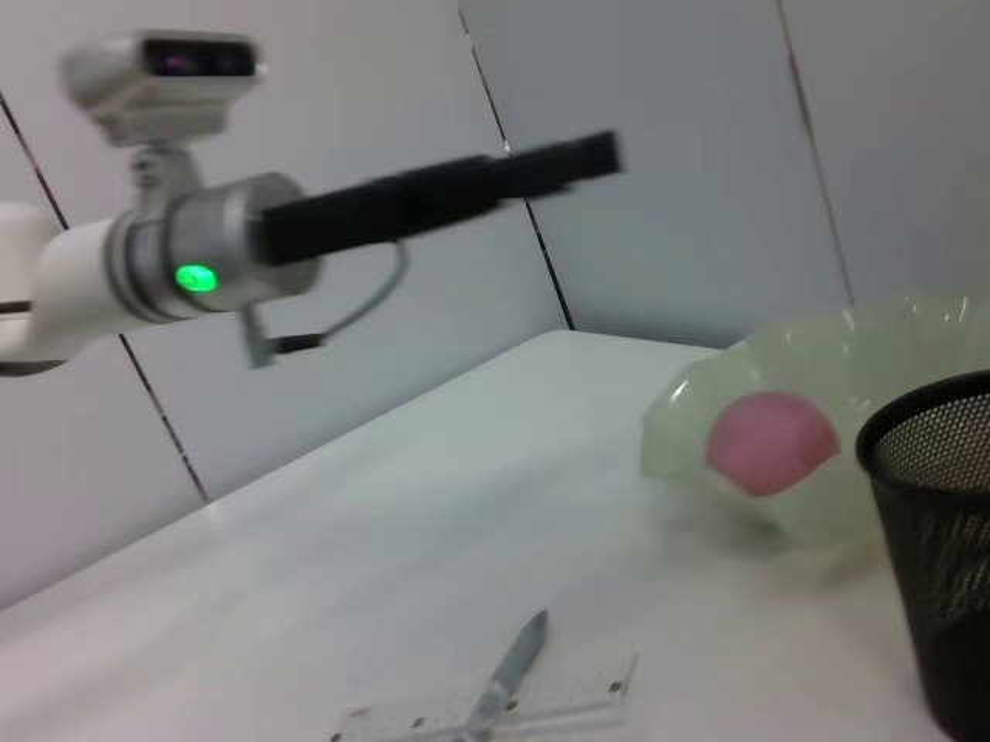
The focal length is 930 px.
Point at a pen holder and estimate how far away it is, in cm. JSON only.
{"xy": [944, 524], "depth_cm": 27.6}
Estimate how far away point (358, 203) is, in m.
0.369
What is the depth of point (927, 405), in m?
0.330
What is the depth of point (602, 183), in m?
0.808
